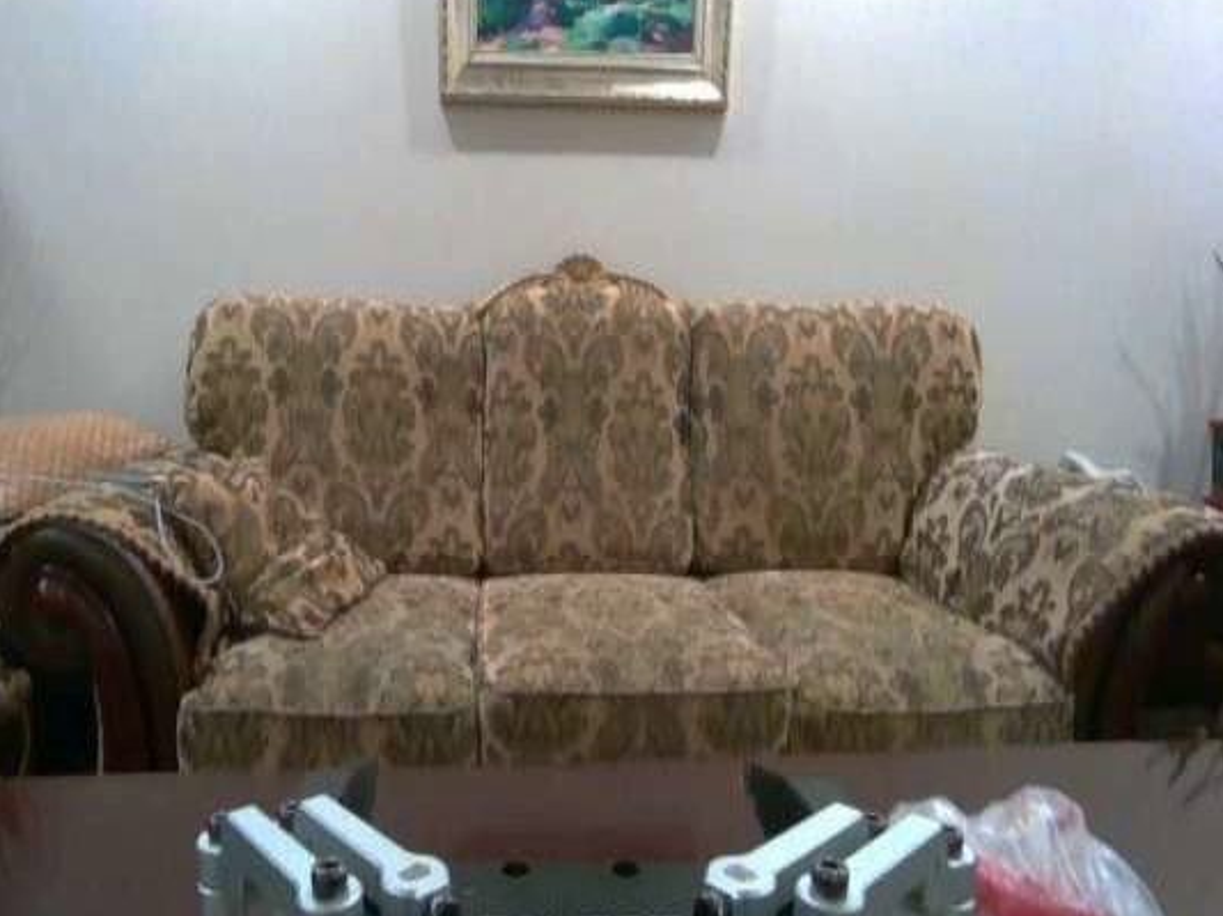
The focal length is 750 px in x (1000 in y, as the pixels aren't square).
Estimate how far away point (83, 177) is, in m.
2.070
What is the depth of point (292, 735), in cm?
129.9
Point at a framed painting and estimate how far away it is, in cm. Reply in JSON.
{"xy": [531, 35], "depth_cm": 205.7}
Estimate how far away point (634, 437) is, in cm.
190.8
